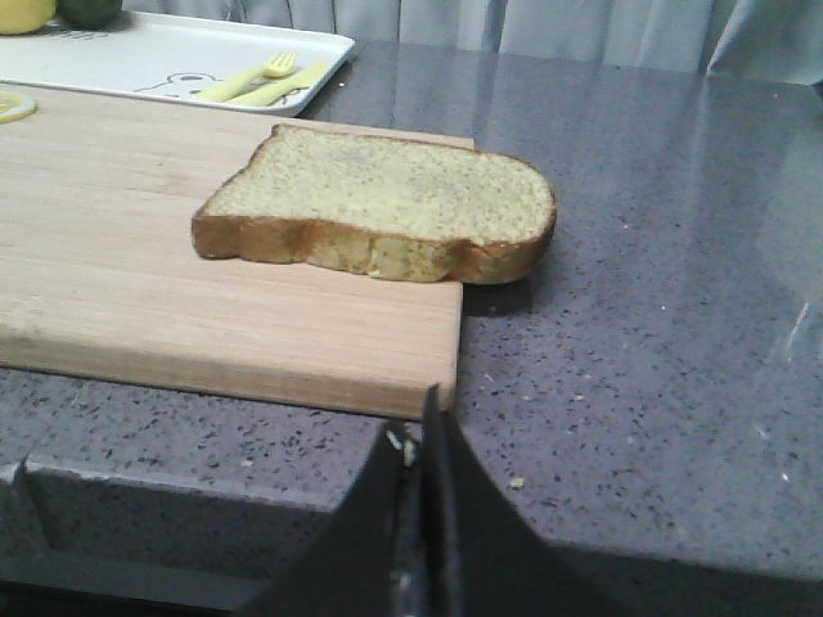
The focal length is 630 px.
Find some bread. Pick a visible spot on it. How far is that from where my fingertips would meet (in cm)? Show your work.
Where the fingertips would meet: pixel (423, 467), depth ≈ 11.7 cm
Bread: pixel (364, 205), depth ≈ 26.8 cm
Forward = object depth - fingertip depth = 26.8 - 11.7 = 15.1 cm
Right of the fingertips ≈ -2.1 cm
Down from the fingertips ≈ -7.0 cm
Total distance = √(forward² + right² + down²) = √(15.1² + (-2.1)² + (-7.0)²) = 16.8 cm
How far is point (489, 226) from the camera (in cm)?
25.9
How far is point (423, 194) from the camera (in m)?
0.28
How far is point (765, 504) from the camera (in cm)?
19.1
